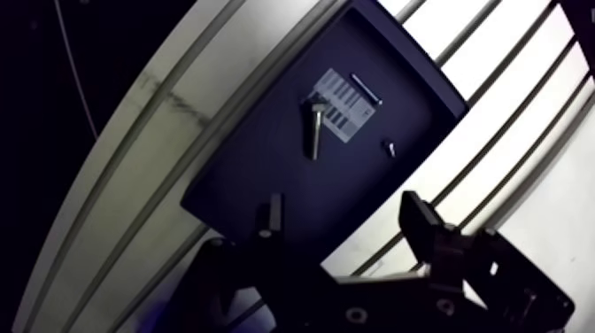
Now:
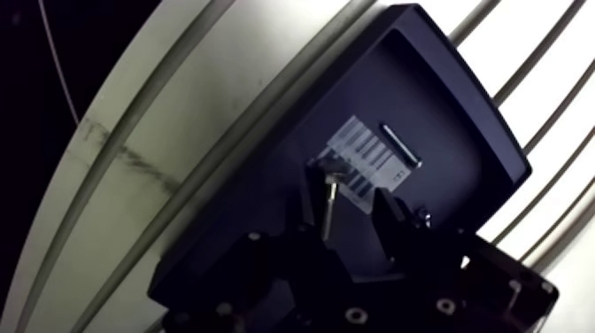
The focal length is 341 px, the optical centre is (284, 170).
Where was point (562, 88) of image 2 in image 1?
[498, 53]
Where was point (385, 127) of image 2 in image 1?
[353, 75]
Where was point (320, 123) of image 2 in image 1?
[309, 73]
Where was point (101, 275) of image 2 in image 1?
[138, 202]
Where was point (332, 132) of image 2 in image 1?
[316, 79]
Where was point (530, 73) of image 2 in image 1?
[467, 42]
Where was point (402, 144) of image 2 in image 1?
[366, 88]
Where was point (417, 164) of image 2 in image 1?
[378, 102]
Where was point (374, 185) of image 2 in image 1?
[348, 120]
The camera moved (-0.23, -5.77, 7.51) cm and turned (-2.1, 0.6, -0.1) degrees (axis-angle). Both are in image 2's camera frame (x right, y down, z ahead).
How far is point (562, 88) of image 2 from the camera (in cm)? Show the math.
In image 1: (498, 53)
Lens distortion: too large to triangulate
Depth by eye ≈ 17.3 cm
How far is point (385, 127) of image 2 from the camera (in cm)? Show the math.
In image 1: (353, 75)
Lens distortion: small
Corrected for the turn = (353, 75) rotated by (2.1, -0.6, 0.1) degrees = (350, 62)
Parallax in y = 62 − 127 = -65 px
Pixels from centre = 62 − 170 = -108 px
Depth = (focal length × move down − pixels from centre × move ahead) / parallax = (341 × (-5.77) − (-108) × 7.51) / (-65) = (-1967.57 − (-811.08)) / (-65) = -1156.49 / (-65) = 17.8 cm
